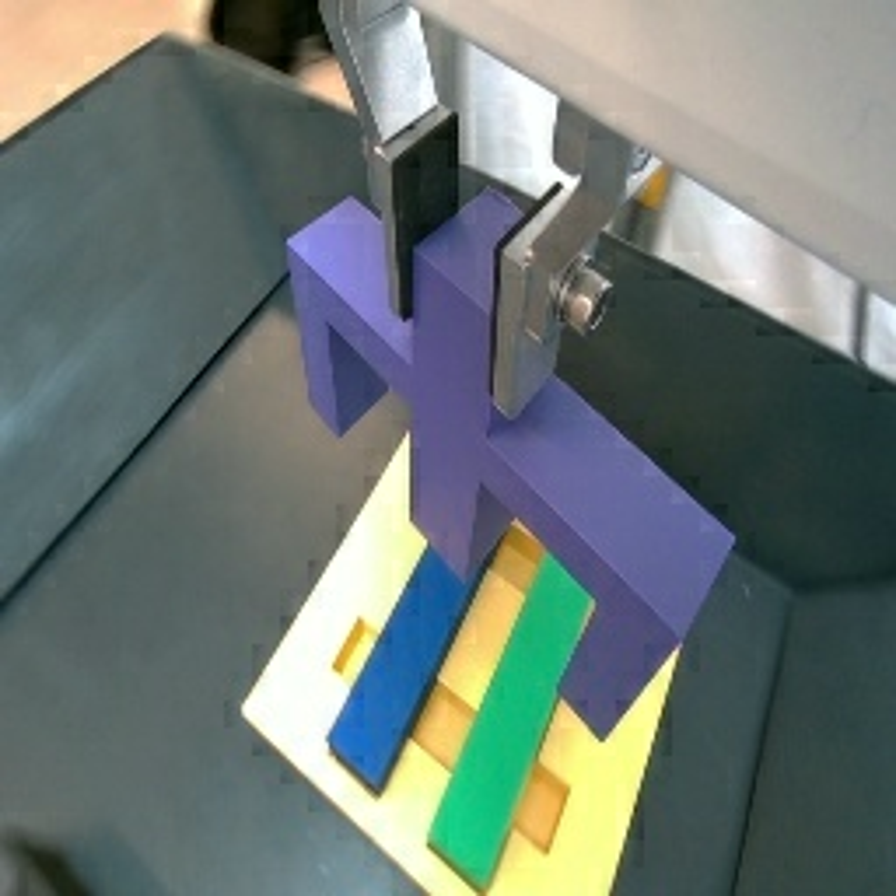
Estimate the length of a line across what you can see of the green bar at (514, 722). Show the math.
Real span ≈ 3.7 cm
Opposite edges: (482, 710), (544, 734)
Span in pixels = √((544 − 482)² + (734 − 710)²) = 66 px
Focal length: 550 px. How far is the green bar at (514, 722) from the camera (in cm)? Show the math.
Distance from the camera = focal length × real span ÷ span in pixels = 550 × 3.7 ÷ 66 = 30.8 cm
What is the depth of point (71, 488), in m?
0.464
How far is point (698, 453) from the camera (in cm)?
43.2
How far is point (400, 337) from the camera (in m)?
0.175
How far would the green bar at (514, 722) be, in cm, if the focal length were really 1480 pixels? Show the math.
Distance from the camera = focal length × real span ÷ span in pixels = 1480 × 3.7 ÷ 66 = 83.0 cm
